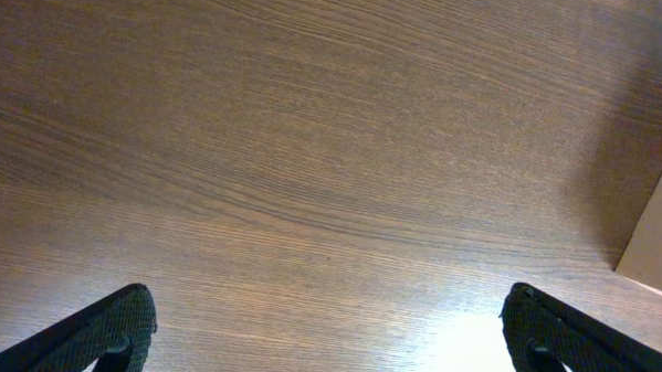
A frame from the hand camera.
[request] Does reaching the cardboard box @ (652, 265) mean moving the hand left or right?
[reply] Right.
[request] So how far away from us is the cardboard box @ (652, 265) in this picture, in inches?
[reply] About 14.0 inches.
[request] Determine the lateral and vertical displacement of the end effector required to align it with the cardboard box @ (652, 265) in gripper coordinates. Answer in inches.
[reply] 12.6 inches right and 6.5 inches down.
